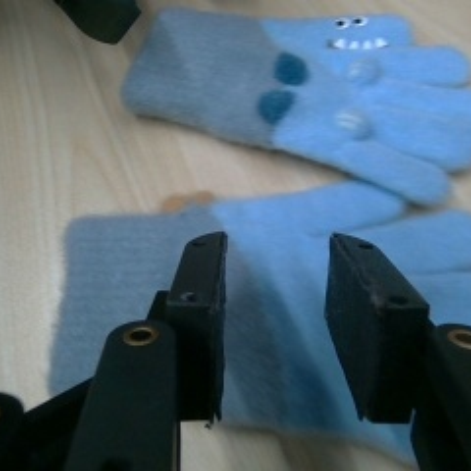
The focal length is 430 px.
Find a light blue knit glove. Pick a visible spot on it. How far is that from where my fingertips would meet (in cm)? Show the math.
Where the fingertips would meet: at (268, 260), depth ~ 11.2 cm
Light blue knit glove: at (285, 389), depth ~ 11.4 cm
Forward = object depth - fingertip depth = 11.4 - 11.2 = 0.2 cm
Right of the fingertips ~ 0.5 cm
Down from the fingertips ~ 3.5 cm
Total distance = sqrt(forward**2 + right**2 + down**2) = sqrt(0.2**2 + 0.5**2 + 3.5**2) = 3.5 cm
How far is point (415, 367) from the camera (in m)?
0.070
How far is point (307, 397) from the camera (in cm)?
11.3
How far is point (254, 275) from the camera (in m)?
0.117
